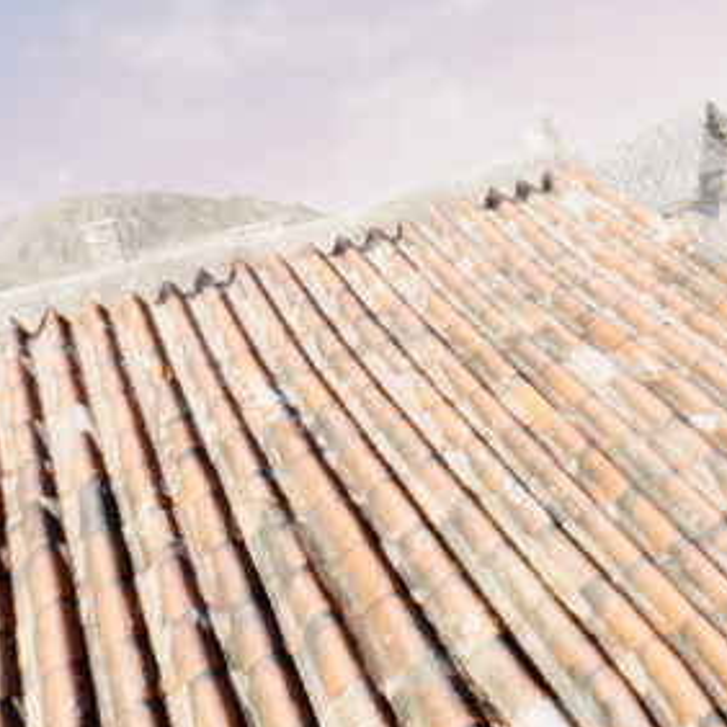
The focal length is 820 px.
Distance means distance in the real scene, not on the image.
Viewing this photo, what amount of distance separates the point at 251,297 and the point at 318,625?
1699 mm

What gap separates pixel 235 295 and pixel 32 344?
96 centimetres

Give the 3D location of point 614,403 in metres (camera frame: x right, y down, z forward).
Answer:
(0.97, 0.13, 3.37)

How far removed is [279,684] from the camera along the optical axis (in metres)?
2.54

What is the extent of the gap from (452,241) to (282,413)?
147 centimetres

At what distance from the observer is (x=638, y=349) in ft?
11.6

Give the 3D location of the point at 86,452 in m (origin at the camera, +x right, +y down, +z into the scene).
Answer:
(-1.06, 0.32, 3.19)

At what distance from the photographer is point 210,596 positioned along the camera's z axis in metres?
2.80

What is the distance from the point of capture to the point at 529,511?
116 inches

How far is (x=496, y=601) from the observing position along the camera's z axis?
2.78m

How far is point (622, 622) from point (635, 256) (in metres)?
2.01

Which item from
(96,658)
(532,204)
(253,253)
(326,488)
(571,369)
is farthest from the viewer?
(532,204)

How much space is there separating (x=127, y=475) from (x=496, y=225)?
2.27 meters

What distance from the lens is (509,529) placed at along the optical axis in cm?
295

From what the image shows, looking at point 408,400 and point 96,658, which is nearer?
point 96,658

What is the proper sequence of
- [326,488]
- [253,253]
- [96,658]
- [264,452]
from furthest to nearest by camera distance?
[253,253], [264,452], [326,488], [96,658]

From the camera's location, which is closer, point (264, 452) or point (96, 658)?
point (96, 658)

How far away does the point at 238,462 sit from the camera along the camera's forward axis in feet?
10.4

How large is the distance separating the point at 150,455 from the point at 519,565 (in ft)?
4.54

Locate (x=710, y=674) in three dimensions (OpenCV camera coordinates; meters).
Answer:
(0.95, 0.83, 2.59)

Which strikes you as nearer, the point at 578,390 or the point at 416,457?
the point at 416,457

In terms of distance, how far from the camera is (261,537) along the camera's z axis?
9.68ft

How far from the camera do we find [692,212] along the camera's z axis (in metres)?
26.1
